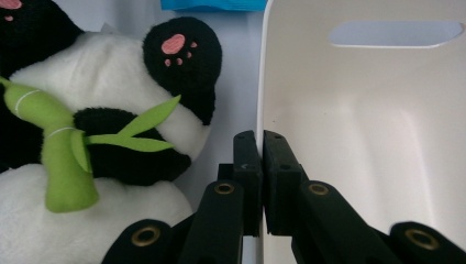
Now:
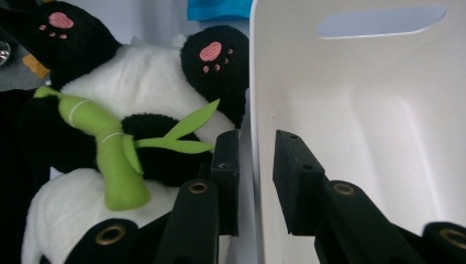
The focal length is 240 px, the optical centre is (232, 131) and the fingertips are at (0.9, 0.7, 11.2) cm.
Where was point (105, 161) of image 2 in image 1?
[49, 158]
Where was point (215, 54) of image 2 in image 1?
[178, 47]
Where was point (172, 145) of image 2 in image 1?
[126, 143]
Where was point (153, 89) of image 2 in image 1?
[112, 82]
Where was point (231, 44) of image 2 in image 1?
[195, 37]
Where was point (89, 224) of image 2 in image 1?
[30, 226]
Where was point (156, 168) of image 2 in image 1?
[110, 167]
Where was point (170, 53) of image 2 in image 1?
[135, 44]
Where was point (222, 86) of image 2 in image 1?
[185, 81]
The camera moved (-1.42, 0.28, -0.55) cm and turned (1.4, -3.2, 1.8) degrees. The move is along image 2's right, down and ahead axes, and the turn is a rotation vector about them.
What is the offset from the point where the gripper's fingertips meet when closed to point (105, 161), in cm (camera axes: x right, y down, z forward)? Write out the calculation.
Same point in image 1: (49, 158)
Lens distortion: small
Without the rotation = (49, 158) rotated by (-1.4, 3.2, -1.8) degrees = (70, 168)
Parallax in x = 70 - 105 = -35 px
Pixels from centre = 70 - 232 = -162 px
Depth = (focal length * move right - pixels from centre * move ahead) / parallax = (240 * (-1.42) - (-162) * (-0.55)) / (-35) = (-340.8 - 89.1) / (-35) = -429.9 / (-35) = 12.3 cm
Right of the camera = (x - centre x) * depth / focal length = (105 - 232) * 12.3 / 240 = -6.5 cm
Down from the camera = (y - centre y) * depth / focal length = (161 - 131) * 12.3 / 240 = 1.5 cm
Offset = (right, down, depth) - fingertips = (-6.5, 1.5, 12.3) - (0.9, 0.7, 11.2) = (-7.4, 0.8, 1.1) cm
Between the fingers? no
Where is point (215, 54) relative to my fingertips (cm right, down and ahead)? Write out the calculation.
Same point in image 1: (178, 47)
Lens distortion: small
Without the rotation = (178, 47) rotated by (-1.4, 3.2, -1.8) degrees = (190, 56)
Parallax in x = 190 - 215 = -25 px
Pixels from centre = 190 - 232 = -42 px
Depth = (focal length * move right - pixels from centre * move ahead) / parallax = (240 * (-1.42) - (-42) * (-0.55)) / (-25) = (-340.8 - 23.1) / (-25) = -363.9 / (-25) = 14.6 cm
Right of the camera = (x - centre x) * depth / focal length = (215 - 232) * 14.6 / 240 = -1.0 cm
Down from the camera = (y - centre y) * depth / focal length = (54 - 131) * 14.6 / 240 = -4.7 cm
Offset = (right, down, depth) - fingertips = (-1.0, -4.7, 14.6) - (0.9, 0.7, 11.2) = (-1.9, -5.4, 3.4) cm
Between the fingers? no
